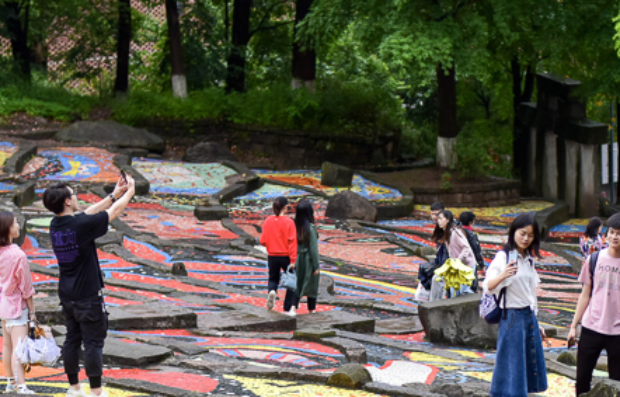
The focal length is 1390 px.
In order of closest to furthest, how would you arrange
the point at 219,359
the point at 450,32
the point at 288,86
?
the point at 219,359 < the point at 450,32 < the point at 288,86

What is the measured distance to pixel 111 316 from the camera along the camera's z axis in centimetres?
1575

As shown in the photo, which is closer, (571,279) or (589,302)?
(589,302)

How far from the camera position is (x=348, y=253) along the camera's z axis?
25.4m

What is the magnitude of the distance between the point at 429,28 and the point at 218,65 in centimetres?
1137

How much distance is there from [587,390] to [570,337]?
17.9 inches

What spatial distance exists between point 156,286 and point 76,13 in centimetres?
2063

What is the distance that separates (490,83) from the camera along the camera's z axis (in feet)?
122

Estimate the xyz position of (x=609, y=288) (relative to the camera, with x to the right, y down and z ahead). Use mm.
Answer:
(2320, 695, 10734)

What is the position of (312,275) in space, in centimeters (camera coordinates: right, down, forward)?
(3, 95, 1718)

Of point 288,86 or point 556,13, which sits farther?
point 288,86

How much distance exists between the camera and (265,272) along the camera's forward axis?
22.0m

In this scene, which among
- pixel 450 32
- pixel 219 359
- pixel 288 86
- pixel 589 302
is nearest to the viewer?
pixel 589 302

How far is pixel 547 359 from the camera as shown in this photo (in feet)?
50.0

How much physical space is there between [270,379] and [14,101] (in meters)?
25.0

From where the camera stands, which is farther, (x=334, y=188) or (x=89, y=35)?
(x=89, y=35)

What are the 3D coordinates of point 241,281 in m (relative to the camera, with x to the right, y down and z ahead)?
(-1.03, 1.26, 21.09)

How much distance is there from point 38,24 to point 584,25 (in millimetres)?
16890

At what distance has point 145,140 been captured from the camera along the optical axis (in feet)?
114

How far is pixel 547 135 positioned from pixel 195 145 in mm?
8673

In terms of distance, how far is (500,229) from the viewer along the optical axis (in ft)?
97.4

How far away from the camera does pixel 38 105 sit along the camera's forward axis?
36.6 meters

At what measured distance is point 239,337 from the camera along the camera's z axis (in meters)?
15.7
